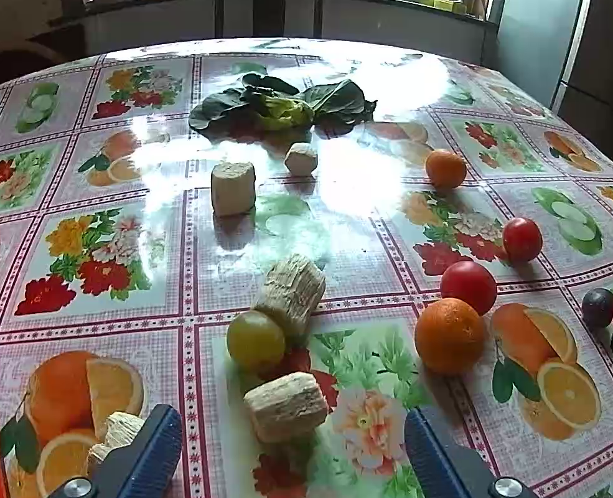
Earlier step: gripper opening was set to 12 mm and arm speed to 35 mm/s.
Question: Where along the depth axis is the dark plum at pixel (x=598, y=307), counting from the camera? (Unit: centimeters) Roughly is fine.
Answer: 20 centimeters

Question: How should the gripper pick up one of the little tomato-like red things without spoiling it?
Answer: Gently, with a light squeeze

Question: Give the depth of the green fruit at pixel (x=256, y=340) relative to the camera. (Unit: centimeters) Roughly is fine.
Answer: 16 centimeters

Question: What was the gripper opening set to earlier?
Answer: 12 mm

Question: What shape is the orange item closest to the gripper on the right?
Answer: Round, like a ball

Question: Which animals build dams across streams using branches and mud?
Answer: Beavers build dams from branches and mud.

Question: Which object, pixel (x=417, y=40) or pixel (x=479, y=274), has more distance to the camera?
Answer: pixel (x=417, y=40)

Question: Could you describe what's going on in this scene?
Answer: A table with a patterned cloth of fruit and flowers has various pieces of food spread across it. There are leafy greens at the back, pale chunks in the middle, and round orange, red and green items around them. Two dark gripper fingers reach in from the bottom edge, and bright light reflects off the shiny cloth.

